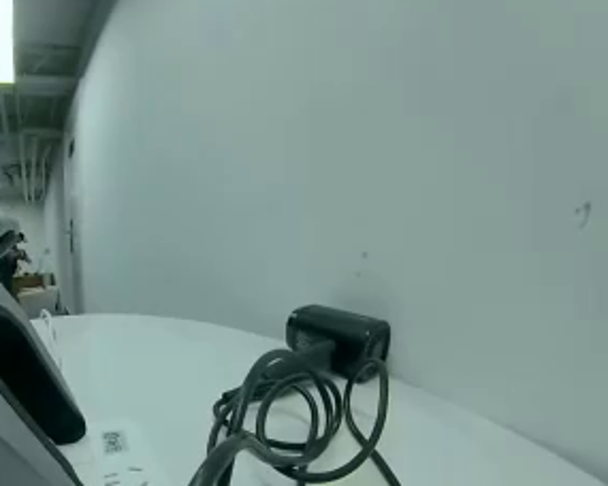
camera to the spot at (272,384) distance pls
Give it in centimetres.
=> 28.2cm from the camera.
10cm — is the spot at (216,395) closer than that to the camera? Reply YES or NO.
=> NO
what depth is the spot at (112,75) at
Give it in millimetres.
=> It's roughly 1427mm from the lens.
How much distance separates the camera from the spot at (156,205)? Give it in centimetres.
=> Somewhere near 97.7cm.
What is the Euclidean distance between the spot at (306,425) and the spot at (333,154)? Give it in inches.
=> About 14.7in apart.
